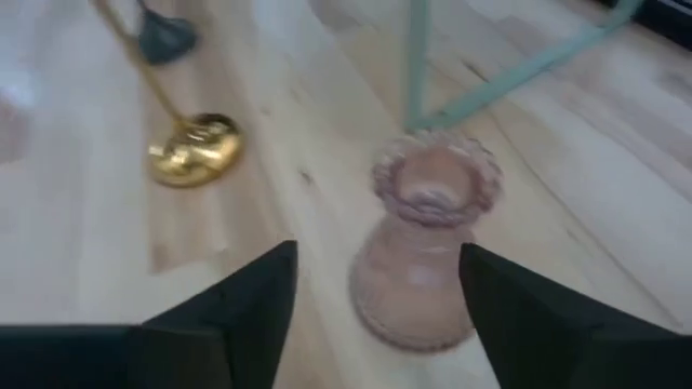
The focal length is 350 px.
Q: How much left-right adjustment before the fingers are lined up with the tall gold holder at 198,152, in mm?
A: 110 millimeters to the left.
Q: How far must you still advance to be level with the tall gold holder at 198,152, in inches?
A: 5.2 inches.
